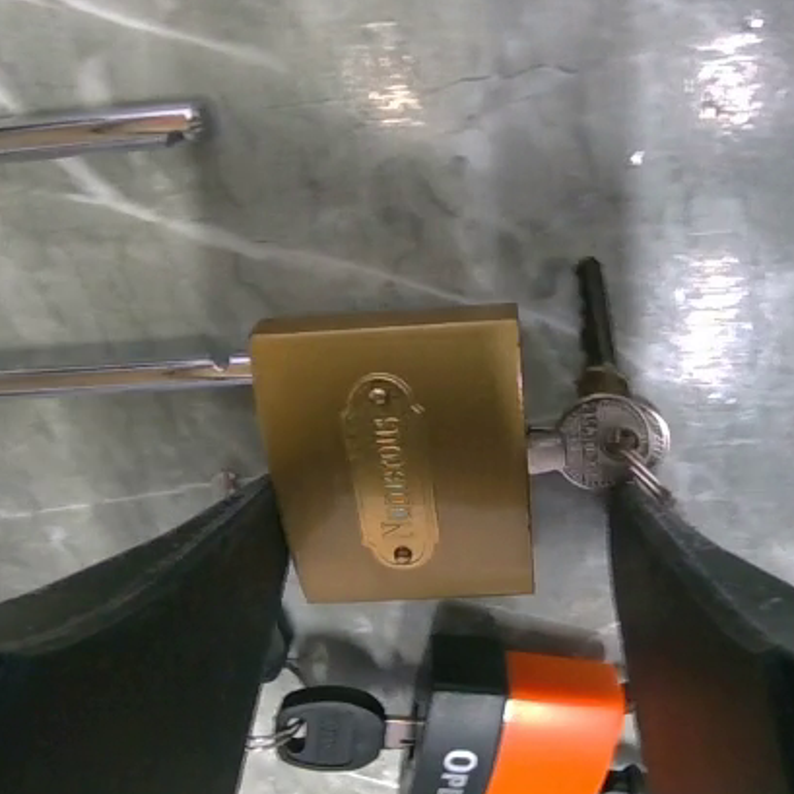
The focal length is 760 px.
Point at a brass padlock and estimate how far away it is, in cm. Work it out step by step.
Pixel: (389, 412)
Edge pixels: (271, 464), (525, 448)
Span in the image = sqrt((525 - 271)**2 + (464 - 448)**2) = 255 px
True span ~ 4.4 cm
Distance from the camera = focal length * true span / span in the image = 760 * 4.4 / 255 = 13.1 cm
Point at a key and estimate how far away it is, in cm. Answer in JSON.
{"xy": [332, 728], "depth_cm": 16.0}
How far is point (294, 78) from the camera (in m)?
0.118
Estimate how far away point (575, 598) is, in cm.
16.4
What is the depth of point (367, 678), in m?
0.176
